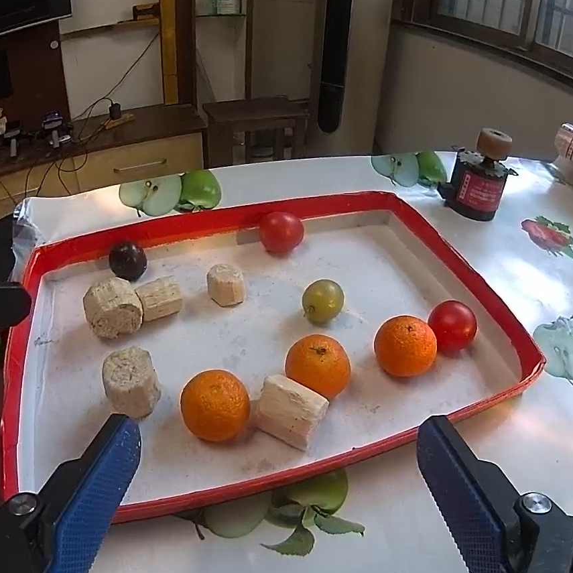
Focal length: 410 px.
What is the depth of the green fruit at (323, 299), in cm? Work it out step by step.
Real size ≈ 2.8 cm
Edge pixels: (305, 315), (339, 286)
Size in pixels = sqrt((339 - 305)^2 + (315 - 286)^2) = 45 px
Distance from the camera = focal length * real size / size in pixels = 410 * 2.8 / 45 = 25.5 cm
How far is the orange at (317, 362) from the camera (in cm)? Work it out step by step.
Real size ≈ 3.5 cm
Edge pixels: (291, 348), (349, 379)
Size in pixels = sqrt((349 - 291)^2 + (379 - 348)^2) = 66 px
Distance from the camera = focal length * real size / size in pixels = 410 * 3.5 / 66 = 21.7 cm
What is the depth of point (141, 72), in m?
1.75
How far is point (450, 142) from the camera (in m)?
1.67
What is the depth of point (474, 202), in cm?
37.3
